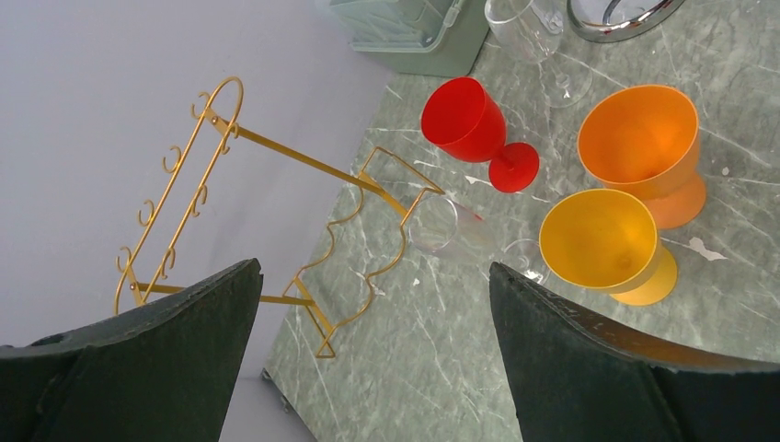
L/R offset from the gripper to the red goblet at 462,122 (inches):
3.7 right
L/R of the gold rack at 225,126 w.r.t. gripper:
left
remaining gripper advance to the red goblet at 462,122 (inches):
12.9
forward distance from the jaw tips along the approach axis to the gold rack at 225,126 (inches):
10.8
